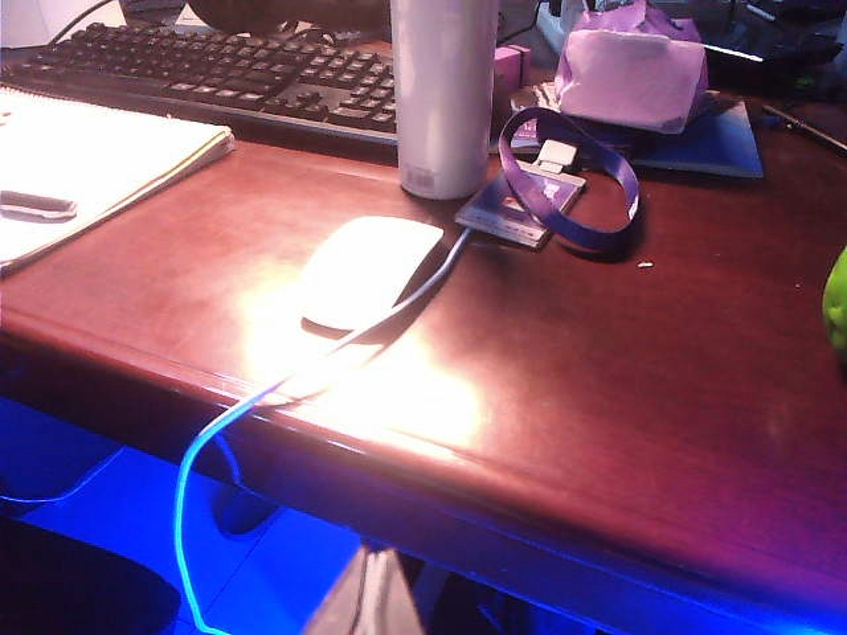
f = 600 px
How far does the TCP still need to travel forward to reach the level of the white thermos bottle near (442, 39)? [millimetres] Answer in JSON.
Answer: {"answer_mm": 332}
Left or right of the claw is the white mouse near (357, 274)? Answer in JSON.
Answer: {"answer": "left"}
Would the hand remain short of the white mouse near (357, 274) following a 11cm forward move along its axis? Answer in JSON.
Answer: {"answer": true}
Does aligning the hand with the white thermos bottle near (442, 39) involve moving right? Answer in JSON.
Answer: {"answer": true}
